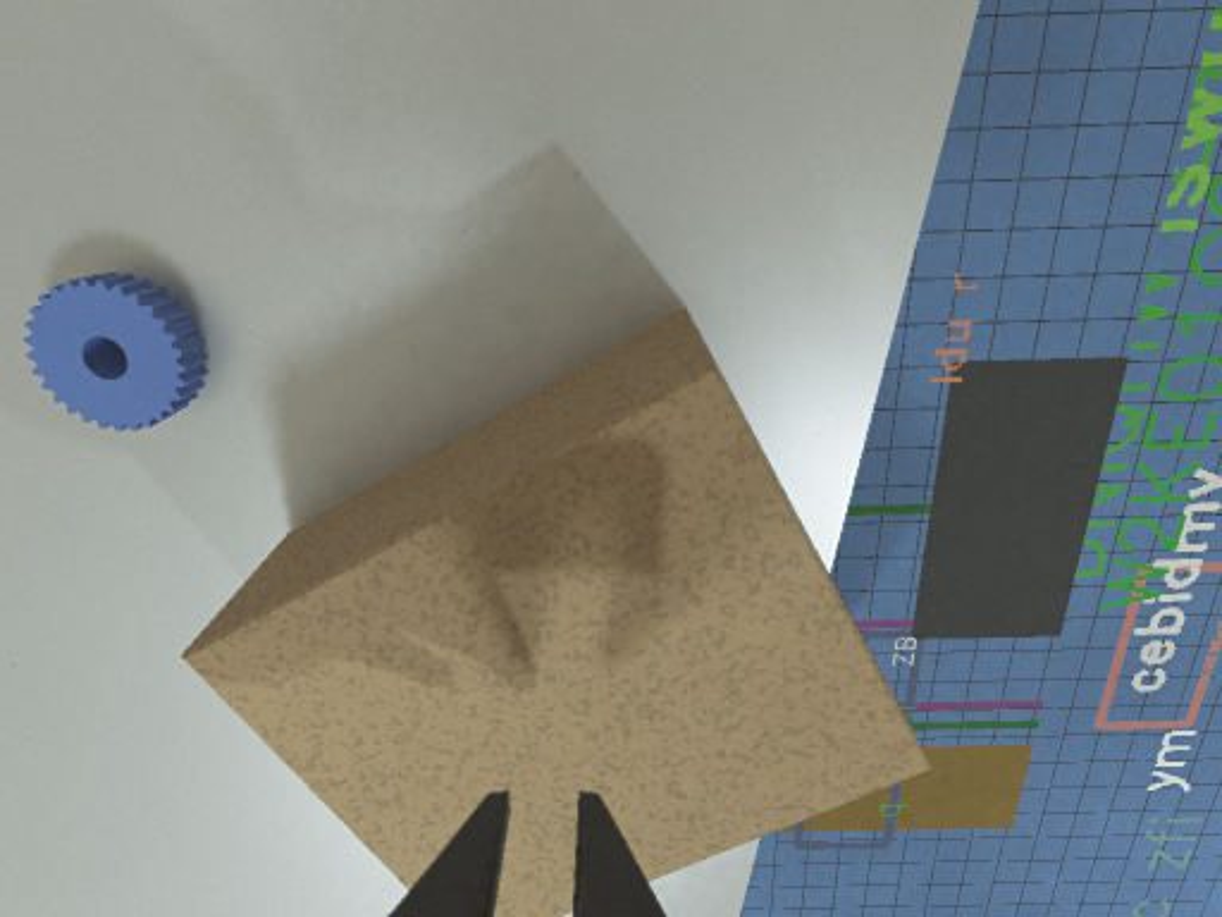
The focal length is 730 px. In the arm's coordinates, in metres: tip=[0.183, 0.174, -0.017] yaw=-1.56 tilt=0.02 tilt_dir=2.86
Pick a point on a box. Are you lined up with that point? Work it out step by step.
Box: pixel (566, 636)
Where the gripper would land: (553, 721)
Gap right in the image: about 0.003 m
Gap up in the image: about 0.020 m
Image right, in the arm's axes = (cos(yaw), sin(yaw)) = (cos(-1.56), sin(-1.56)) = (0.011, -1.000)
Image up, in the arm's axes = (-sin(yaw), cos(yaw)) = (1.000, 0.011)
Move = gap right * image right + gap up * image up = 0.003 * (0.011, -1.000) + 0.020 * (1.000, 0.011) = (0.020, -0.003) m
Target = tip + move = (0.183, 0.174) + (0.020, -0.003) = (0.203, 0.171) m
Length of the move = sqrt(0.020^2 + (-0.003)^2) = 0.02022 m
Lined up (within 0.02 m)? 0.02022 >= 0.02, so no
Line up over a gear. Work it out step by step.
Gear: pixel (96, 359)
Where the gripper would land: (553, 721)
Gap right in the image: about -0.101 m
Gap up in the image: about 0.059 m
Image right, in the arm's axes = (cos(yaw), sin(yaw)) = (cos(-1.56), sin(-1.56)) = (0.011, -1.000)
Image up, in the arm's axes = (-sin(yaw), cos(yaw)) = (1.000, 0.011)
Move = gap right * image right + gap up * image up = -0.101 * (0.011, -1.000) + 0.059 * (1.000, 0.011) = (0.058, 0.102) m
Target = tip + move = (0.183, 0.174) + (0.058, 0.102) = (0.241, 0.276) m
Length of the move = sqrt(0.058^2 + 0.102^2) = 0.117 m
Lined up before moving (within 0.02 m)? 0.117 >= 0.02, so no
